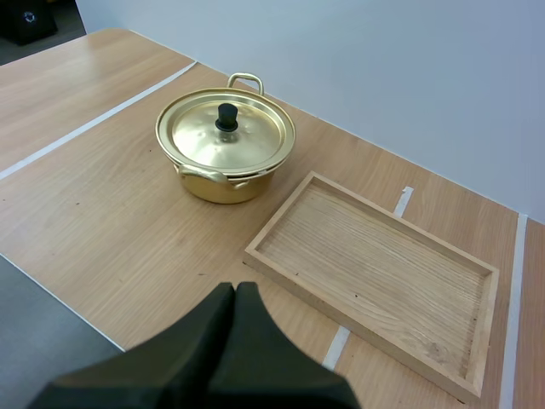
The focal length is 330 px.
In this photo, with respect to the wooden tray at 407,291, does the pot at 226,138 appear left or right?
left
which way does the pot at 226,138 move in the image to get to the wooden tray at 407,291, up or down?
down
